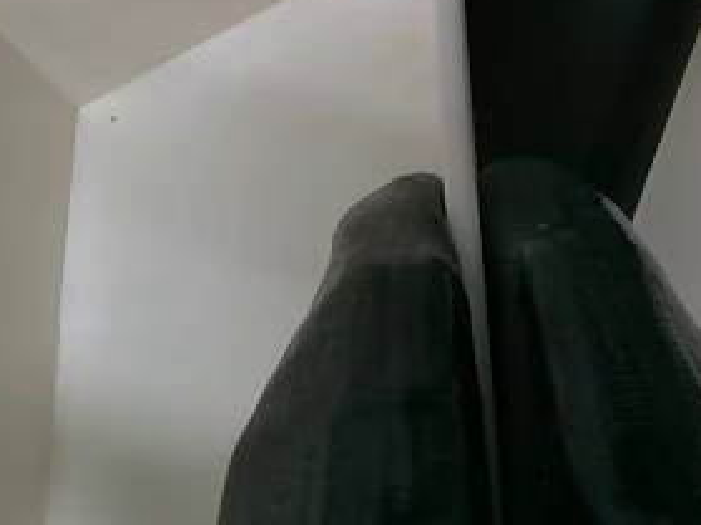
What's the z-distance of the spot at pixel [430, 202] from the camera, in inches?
roughly 3.5 inches

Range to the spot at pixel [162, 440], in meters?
roughly 0.131 meters

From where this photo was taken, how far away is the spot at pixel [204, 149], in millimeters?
roughly 144 millimeters

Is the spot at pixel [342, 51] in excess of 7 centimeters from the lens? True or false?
true

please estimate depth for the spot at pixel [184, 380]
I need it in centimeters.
roughly 13.2 centimeters

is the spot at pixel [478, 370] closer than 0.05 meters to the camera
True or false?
false

